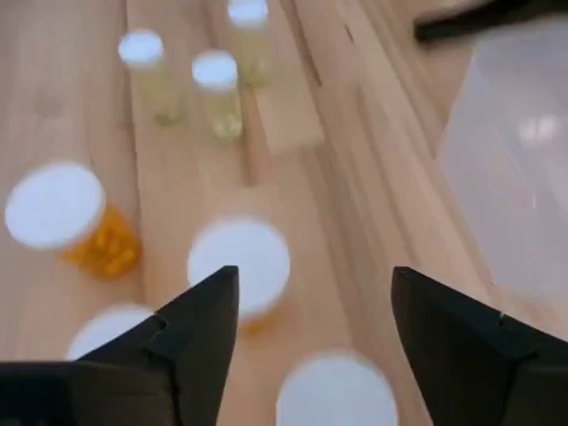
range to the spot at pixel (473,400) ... 69 mm
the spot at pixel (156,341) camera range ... 63 mm
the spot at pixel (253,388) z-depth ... 204 mm
